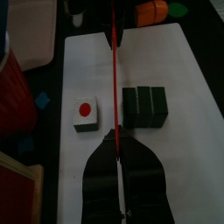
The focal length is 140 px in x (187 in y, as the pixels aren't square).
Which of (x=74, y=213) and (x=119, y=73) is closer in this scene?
(x=74, y=213)

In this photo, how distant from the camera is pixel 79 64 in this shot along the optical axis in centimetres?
23.3

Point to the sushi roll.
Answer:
[144, 107]

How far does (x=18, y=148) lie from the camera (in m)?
0.180

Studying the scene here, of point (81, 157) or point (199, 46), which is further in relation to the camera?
point (199, 46)

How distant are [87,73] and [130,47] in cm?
9.2

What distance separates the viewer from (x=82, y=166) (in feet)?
0.543

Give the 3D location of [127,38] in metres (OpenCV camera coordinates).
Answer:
(0.029, -0.111, 0.267)

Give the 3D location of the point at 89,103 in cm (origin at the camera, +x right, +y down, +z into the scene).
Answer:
(-3.1, -0.9, 18.4)

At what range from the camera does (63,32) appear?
10.90 inches

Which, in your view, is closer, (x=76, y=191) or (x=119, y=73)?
(x=76, y=191)

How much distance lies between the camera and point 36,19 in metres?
0.301

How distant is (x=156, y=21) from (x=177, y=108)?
155mm

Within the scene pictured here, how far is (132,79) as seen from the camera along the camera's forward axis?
0.223 meters

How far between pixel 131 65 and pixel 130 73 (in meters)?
0.014

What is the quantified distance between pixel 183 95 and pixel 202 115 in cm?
3.4

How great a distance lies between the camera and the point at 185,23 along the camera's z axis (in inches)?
10.99

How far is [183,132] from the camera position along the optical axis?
181 millimetres
